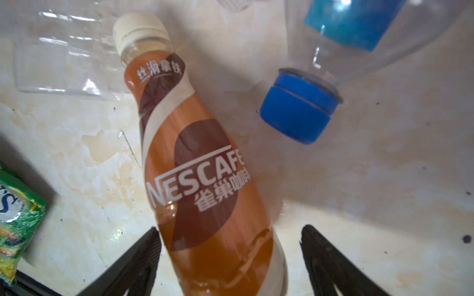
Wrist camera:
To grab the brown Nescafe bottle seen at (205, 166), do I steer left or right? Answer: Left, that's it.
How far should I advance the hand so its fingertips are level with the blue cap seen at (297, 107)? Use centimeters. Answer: Close to 0.7 centimeters.
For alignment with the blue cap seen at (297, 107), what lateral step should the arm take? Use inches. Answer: About 1.2 inches to the right.
